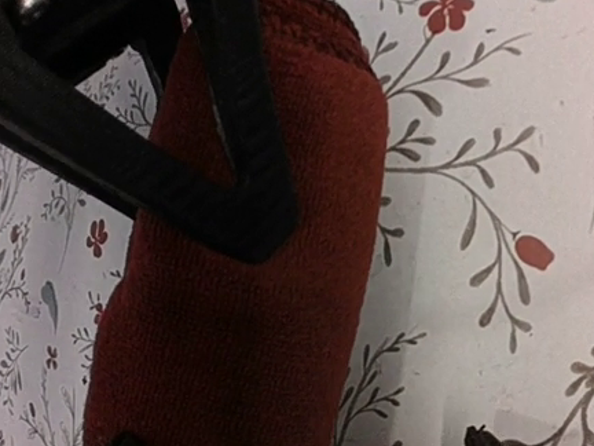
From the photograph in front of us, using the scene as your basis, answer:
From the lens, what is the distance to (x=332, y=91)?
9.9 centimetres

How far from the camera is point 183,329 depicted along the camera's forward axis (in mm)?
91

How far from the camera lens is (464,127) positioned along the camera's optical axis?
12.1cm

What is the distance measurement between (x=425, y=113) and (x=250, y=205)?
65 millimetres

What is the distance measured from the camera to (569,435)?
9.2 cm

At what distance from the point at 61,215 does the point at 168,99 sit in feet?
0.495

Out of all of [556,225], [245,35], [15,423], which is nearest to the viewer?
[245,35]

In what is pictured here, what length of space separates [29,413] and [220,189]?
211mm

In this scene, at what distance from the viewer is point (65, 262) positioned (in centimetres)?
20.9

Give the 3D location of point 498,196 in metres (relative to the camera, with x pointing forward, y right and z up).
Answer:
(0.113, 0.052, 0.007)

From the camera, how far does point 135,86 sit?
0.671ft

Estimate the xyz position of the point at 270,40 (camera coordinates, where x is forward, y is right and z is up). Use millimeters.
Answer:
(95, -6, 39)

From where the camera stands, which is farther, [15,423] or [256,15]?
[15,423]

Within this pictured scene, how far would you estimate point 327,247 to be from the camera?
0.327 ft

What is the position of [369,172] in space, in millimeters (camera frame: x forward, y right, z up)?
(106, 16, 11)

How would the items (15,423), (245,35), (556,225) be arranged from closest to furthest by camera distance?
(245,35) → (556,225) → (15,423)

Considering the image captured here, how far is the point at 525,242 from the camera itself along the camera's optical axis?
108 millimetres

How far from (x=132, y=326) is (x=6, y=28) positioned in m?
0.063

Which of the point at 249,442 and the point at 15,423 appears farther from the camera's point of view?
the point at 15,423

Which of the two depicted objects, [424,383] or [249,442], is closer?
[249,442]

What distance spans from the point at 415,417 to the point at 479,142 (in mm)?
75

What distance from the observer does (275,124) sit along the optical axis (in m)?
0.091

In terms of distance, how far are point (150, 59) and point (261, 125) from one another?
0.049 meters
